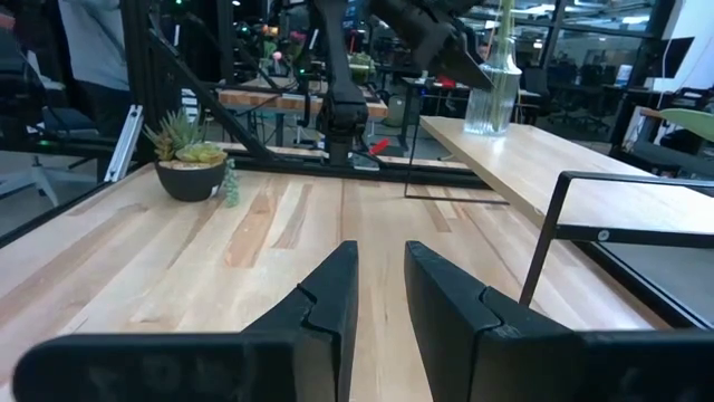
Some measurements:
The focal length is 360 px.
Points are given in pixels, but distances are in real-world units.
Straight-line distance, point (563, 370) to point (686, 151)?
~398.9 cm.
Point (440, 334) and the dark pot: which is further from the camera?
The dark pot.
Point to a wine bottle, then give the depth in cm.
Not visible.
